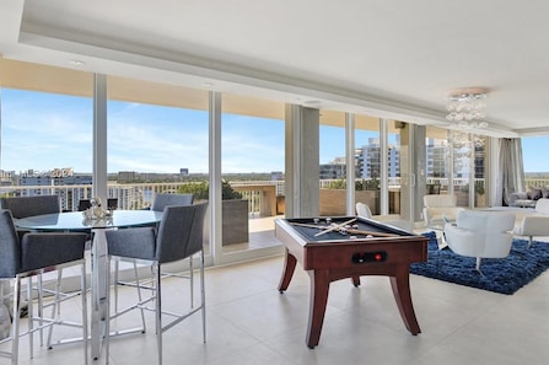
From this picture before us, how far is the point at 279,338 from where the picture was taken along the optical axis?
2.81m

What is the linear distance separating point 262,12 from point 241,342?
254 centimetres

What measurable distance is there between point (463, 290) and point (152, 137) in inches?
159

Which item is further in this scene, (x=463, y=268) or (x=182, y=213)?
(x=463, y=268)

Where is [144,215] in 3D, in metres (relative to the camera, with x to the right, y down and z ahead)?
(-0.99, 0.25, 2.90)

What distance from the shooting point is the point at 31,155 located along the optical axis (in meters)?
3.96

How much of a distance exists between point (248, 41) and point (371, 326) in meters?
2.81

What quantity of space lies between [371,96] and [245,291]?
3.75m

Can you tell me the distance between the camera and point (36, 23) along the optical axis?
122 inches

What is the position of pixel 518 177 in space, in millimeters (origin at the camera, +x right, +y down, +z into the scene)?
(7593, -145, 10484)

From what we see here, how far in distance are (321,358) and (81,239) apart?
5.88ft

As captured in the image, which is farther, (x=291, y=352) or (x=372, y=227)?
(x=372, y=227)

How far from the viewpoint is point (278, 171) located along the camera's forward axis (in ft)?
18.8

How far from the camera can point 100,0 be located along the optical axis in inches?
107

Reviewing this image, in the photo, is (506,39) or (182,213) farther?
(506,39)

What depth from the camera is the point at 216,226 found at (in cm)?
509

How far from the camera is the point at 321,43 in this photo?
3.49 m

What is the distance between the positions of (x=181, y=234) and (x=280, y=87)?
8.82ft

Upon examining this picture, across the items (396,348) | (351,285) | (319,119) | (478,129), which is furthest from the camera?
(478,129)

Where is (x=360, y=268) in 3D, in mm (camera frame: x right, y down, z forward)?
(682, 673, 2783)

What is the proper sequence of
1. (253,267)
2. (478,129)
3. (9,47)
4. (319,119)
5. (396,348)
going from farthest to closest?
(478,129) > (319,119) > (253,267) > (9,47) > (396,348)

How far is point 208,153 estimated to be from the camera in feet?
16.6

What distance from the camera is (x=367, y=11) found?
2735mm
